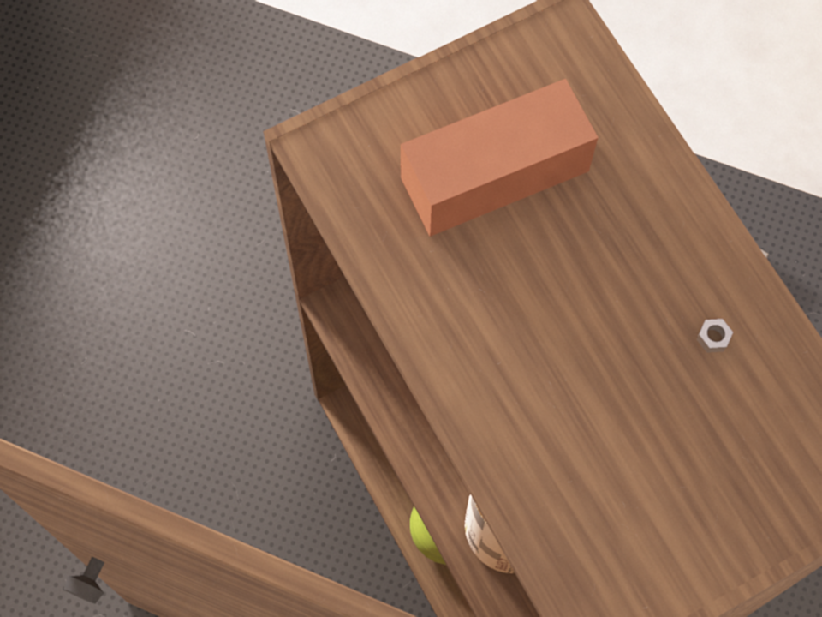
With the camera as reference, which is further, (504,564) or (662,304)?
(504,564)

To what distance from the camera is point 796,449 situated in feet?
2.524

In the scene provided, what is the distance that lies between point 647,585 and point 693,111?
5.068 feet

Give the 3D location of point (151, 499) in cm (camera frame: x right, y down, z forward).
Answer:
(-23.2, 17.0, 128.4)

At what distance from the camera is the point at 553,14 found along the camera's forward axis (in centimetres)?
86.3

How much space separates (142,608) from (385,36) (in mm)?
1222

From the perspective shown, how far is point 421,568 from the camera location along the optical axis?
1.256m

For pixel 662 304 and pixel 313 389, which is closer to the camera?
pixel 662 304

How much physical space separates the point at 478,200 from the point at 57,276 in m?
0.677

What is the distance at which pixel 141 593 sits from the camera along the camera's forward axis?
110.9 cm

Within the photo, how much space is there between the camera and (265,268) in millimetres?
1363

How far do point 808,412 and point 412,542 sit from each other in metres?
0.553

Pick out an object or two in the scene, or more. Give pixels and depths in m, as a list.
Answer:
- nut [717, 327]: 0.788 m

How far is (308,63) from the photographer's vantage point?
56.73 inches

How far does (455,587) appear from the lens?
4.102 feet

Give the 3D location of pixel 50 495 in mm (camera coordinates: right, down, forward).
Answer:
(-197, 102, 785)

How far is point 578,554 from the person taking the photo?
74.9 cm

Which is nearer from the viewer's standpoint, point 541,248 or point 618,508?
point 618,508
